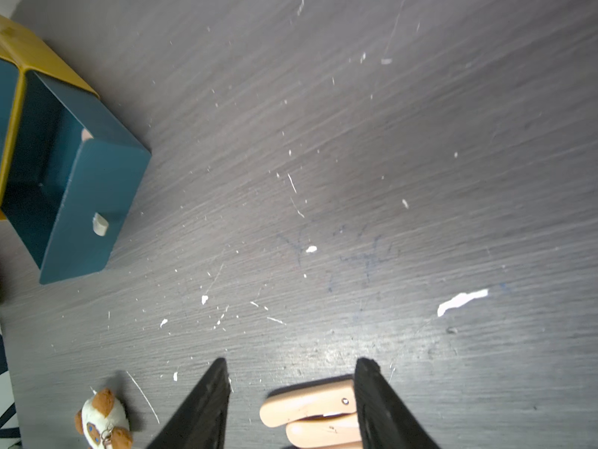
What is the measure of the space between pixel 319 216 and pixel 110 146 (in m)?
0.226

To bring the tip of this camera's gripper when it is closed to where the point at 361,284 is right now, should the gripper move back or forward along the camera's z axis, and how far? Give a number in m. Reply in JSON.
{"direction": "forward", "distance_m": 0.105}

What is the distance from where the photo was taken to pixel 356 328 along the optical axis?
20.4 cm

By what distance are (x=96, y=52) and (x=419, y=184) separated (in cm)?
43.8

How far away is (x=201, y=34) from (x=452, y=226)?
0.942ft

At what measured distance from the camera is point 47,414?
483mm

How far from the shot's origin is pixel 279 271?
0.233 meters

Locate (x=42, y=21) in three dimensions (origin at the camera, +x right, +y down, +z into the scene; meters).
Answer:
(-0.409, -0.302, 0.401)

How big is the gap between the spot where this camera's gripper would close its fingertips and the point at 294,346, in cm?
14.6

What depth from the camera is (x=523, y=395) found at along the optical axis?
0.158 m

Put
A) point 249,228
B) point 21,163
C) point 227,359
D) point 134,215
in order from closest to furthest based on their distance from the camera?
point 249,228 → point 227,359 → point 134,215 → point 21,163

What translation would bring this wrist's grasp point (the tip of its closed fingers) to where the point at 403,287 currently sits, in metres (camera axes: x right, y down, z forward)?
(0.077, -0.007, 0.091)

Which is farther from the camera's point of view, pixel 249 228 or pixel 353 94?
pixel 249 228

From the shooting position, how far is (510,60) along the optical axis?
15.2 cm

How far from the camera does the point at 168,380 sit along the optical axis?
31.6 cm

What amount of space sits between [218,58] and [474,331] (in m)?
0.307

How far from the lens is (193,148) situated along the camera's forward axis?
27.3 centimetres

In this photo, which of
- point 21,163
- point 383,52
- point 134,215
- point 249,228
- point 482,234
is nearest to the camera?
point 482,234

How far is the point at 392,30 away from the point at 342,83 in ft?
0.150

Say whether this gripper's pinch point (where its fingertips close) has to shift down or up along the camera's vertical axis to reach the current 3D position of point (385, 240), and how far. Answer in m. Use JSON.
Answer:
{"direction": "up", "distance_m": 0.040}

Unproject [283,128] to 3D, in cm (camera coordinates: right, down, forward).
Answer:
(-1.4, -7.9, 22.3)

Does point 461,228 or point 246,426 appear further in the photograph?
point 246,426

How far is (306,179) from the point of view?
0.216m

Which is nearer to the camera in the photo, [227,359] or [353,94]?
[353,94]

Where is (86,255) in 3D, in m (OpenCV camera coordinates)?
(-0.273, 0.037, 0.322)

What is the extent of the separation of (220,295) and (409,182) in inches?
8.27

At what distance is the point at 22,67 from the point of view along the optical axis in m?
0.262
